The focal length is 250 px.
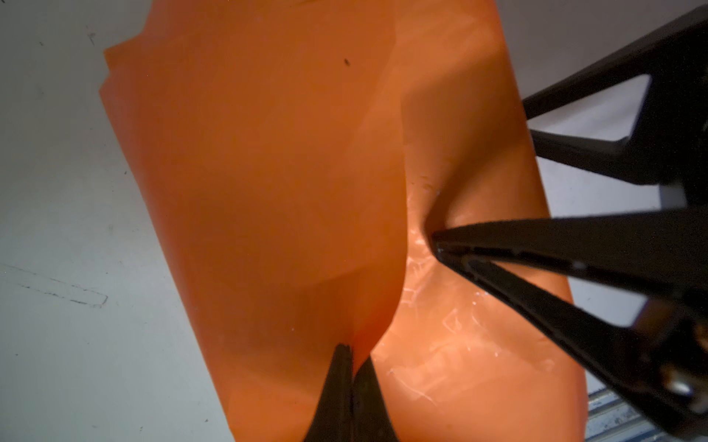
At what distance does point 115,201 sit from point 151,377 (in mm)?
134

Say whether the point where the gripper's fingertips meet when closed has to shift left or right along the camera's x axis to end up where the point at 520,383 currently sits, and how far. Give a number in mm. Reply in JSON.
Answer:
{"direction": "right", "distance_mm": 82}

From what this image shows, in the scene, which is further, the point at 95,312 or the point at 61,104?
the point at 95,312

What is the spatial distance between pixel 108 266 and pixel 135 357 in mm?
72

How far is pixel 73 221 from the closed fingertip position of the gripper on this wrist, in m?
0.208

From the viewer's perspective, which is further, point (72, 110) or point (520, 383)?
point (72, 110)

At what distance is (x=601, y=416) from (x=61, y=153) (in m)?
0.473

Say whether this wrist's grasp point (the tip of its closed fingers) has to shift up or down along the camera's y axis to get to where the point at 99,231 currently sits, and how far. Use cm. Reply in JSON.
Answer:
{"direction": "up", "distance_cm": 4.4}

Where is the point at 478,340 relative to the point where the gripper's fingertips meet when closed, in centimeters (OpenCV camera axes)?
(6.2, 0.4, 2.7)

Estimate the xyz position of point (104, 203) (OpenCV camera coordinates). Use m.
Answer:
(-0.167, -0.011, 0.165)

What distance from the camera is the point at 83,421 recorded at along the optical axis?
20.4 cm

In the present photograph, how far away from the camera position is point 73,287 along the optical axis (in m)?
0.177

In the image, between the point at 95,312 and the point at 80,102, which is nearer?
the point at 80,102

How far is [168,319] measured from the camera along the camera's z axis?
18.6cm

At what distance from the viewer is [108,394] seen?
0.652 feet

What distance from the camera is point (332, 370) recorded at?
78 mm

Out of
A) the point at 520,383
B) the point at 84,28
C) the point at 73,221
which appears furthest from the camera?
the point at 73,221

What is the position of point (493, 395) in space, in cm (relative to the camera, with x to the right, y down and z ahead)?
(6.8, 8.0, 11.9)

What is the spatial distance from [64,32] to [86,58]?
0.016 m

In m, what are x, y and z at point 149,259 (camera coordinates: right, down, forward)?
(-0.145, 0.026, 0.175)

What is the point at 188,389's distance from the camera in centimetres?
20.2

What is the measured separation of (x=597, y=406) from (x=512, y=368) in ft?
0.661

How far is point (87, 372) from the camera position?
193 millimetres

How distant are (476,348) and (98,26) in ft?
0.871

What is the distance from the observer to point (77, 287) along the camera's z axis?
17.7 cm

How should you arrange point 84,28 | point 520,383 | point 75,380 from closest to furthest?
point 520,383 → point 84,28 → point 75,380

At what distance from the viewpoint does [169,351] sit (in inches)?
7.59
